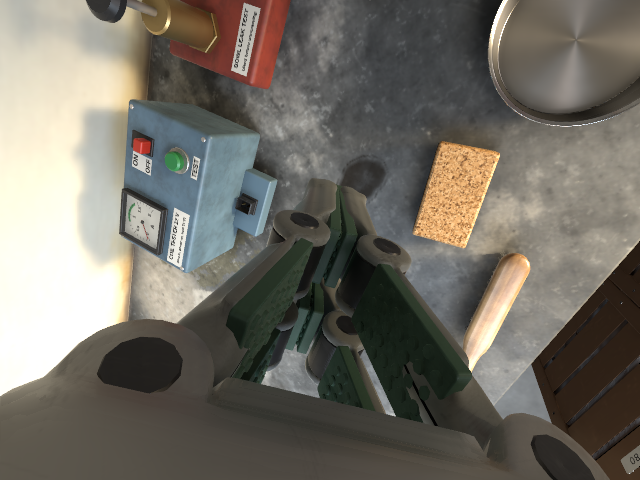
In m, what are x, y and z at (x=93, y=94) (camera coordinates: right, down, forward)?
(-0.300, -0.193, 0.423)

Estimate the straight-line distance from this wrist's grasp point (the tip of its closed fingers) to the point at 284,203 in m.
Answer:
0.347

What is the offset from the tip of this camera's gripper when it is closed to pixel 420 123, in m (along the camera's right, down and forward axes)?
(0.117, -0.141, 0.242)

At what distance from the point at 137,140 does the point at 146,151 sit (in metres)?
0.015

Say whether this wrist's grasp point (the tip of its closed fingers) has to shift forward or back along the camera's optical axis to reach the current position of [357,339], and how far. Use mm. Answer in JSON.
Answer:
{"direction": "back", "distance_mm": 31}

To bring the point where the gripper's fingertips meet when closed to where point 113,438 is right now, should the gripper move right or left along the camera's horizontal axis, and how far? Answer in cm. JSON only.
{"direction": "left", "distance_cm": 1.7}

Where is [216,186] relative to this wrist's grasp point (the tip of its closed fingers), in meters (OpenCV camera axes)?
(-0.128, -0.072, 0.269)

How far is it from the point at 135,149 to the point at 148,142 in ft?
0.054

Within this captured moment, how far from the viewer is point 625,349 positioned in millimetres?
531

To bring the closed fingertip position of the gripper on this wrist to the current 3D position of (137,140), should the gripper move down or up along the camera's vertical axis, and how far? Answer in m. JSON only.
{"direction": "up", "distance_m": 0.119}

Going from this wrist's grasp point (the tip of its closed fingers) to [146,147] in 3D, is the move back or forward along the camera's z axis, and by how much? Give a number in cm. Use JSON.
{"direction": "forward", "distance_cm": 24.2}

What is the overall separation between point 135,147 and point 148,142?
0.050 ft

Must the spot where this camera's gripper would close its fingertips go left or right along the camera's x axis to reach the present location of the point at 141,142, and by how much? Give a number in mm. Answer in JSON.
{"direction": "left", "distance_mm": 202}

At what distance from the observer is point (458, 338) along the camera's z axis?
43.8 cm

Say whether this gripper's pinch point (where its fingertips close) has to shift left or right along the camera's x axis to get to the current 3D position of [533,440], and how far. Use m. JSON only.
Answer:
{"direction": "right", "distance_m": 0.031}

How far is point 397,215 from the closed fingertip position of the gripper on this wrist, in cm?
30.5

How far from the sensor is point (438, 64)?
0.347 m

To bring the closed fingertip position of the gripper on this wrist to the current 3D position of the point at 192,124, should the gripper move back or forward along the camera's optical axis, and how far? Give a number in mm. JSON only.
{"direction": "forward", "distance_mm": 232}

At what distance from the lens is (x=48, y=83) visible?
372 millimetres

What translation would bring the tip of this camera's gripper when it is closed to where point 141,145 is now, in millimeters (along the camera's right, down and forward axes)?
(-203, -113, 235)
